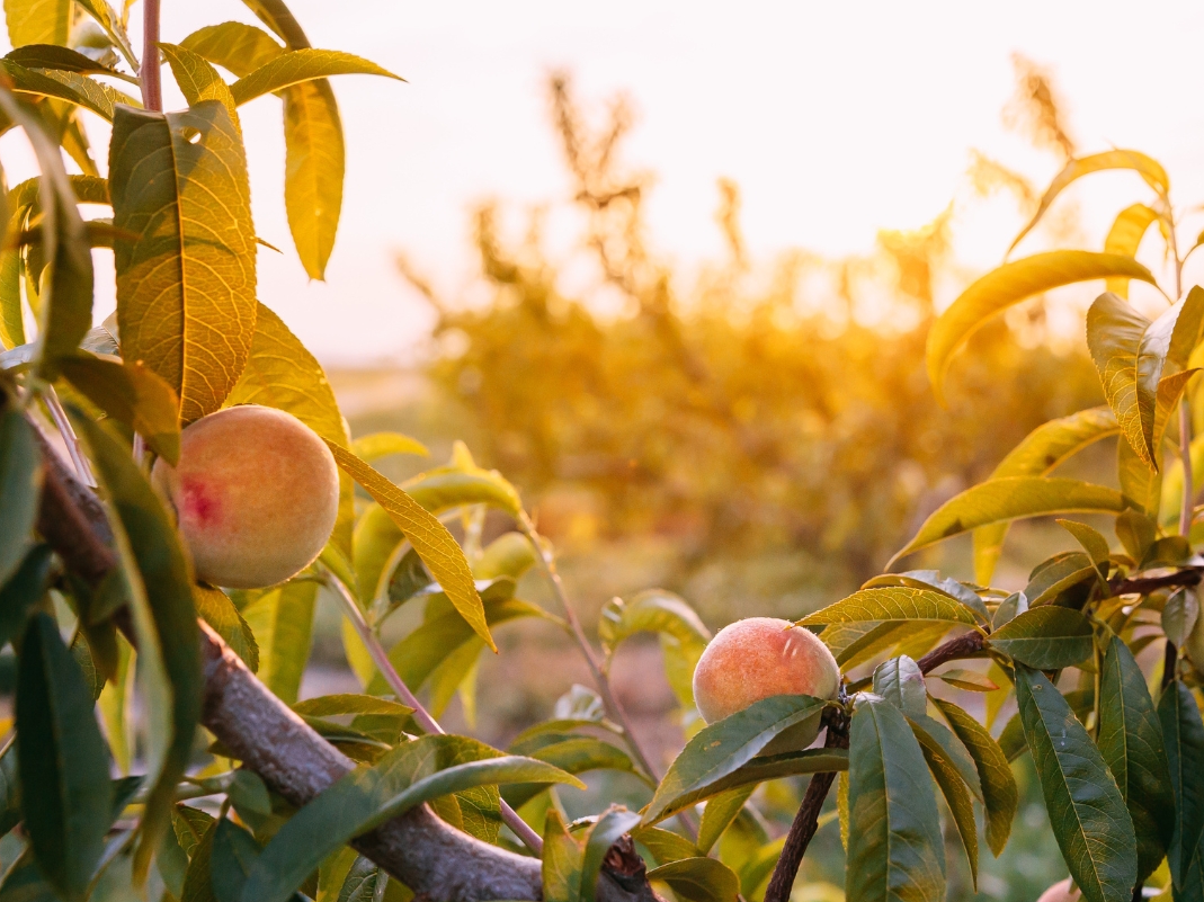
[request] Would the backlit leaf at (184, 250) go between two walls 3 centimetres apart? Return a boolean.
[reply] False
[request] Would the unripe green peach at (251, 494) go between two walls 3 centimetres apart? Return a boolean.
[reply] False
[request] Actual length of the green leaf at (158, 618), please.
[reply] 11 centimetres.
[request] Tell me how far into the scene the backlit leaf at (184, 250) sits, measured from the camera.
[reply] 43 centimetres.
